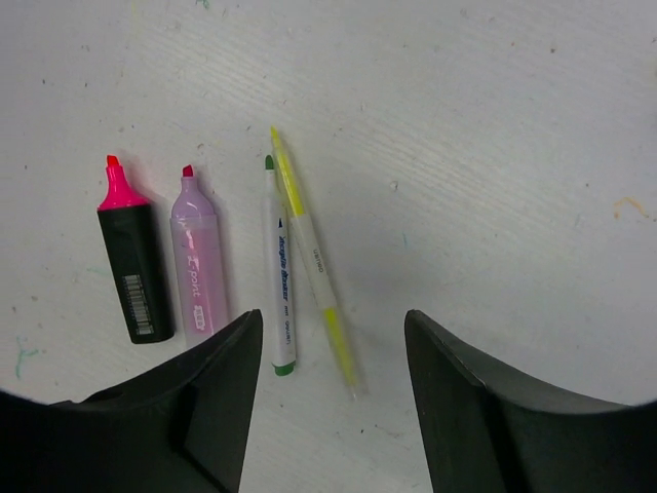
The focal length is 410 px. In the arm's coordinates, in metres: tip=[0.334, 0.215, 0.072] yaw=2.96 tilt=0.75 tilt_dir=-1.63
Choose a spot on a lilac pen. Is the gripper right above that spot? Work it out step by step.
Lilac pen: at (195, 226)
Where the gripper would land: (347, 273)
Gap right in the image ≈ -0.075 m
Gap up in the image ≈ 0.024 m
Image right, in the arm's axes = (cos(yaw), sin(yaw)) = (cos(2.96), sin(2.96)) = (-0.984, 0.181)
Image up, in the arm's axes = (-sin(yaw), cos(yaw)) = (-0.181, -0.984)
Move = gap right · image right + gap up · image up = -0.075 · (-0.984, 0.181) + 0.024 · (-0.181, -0.984) = (0.069, -0.037) m
Target = tip + move = (0.334, 0.215) + (0.069, -0.037) = (0.403, 0.178) m
Length of the move = √(0.069² + (-0.037)²) = 0.078 m
Lined up (within 0.02 m)? 0.078 ≥ 0.02, so no
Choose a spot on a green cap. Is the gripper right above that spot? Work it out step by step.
Green cap: at (283, 370)
Where the gripper would land: (347, 273)
Gap right in the image ≈ -0.032 m
Gap up in the image ≈ -0.051 m
Image right, in the arm's axes = (cos(yaw), sin(yaw)) = (cos(2.96), sin(2.96)) = (-0.984, 0.181)
Image up, in the arm's axes = (-sin(yaw), cos(yaw)) = (-0.181, -0.984)
Move = gap right · image right + gap up · image up = -0.032 · (-0.984, 0.181) + (-0.051) · (-0.181, -0.984) = (0.041, 0.044) m
Target = tip + move = (0.334, 0.215) + (0.041, 0.044) = (0.375, 0.259) m
Length of the move = √(0.041² + 0.044²) = 0.060 m
Lined up (within 0.02 m)? 0.060 ≥ 0.02, so no
